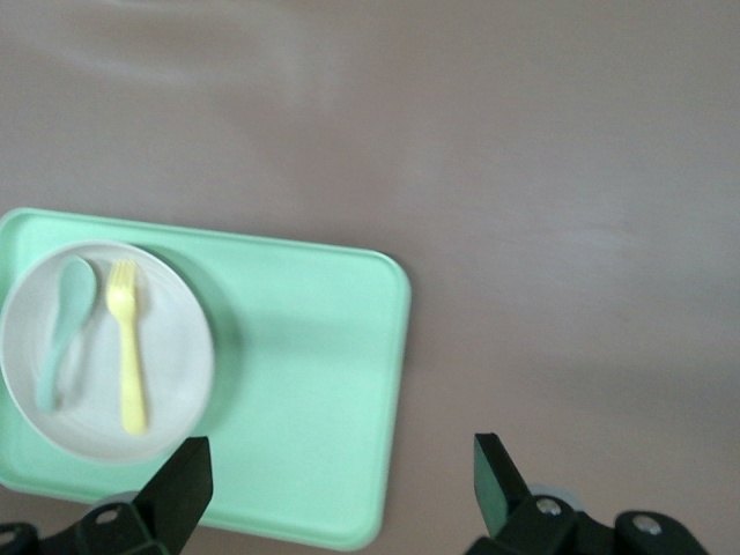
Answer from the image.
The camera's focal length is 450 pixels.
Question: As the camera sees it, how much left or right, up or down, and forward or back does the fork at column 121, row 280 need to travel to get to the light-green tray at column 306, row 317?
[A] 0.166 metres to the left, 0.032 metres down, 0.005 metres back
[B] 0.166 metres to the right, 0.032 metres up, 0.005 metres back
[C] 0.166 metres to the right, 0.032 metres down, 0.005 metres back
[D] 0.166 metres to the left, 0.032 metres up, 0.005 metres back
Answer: [C] 0.166 metres to the right, 0.032 metres down, 0.005 metres back

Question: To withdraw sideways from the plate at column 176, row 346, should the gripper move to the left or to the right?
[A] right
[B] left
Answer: [A] right

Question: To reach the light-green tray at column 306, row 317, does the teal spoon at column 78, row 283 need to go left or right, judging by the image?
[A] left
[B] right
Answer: [B] right

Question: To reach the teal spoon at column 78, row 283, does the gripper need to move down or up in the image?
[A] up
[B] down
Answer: [A] up

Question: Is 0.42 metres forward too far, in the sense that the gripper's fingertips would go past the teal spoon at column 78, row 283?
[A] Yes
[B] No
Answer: [A] Yes

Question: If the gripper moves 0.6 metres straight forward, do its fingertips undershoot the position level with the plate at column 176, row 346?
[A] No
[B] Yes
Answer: [A] No

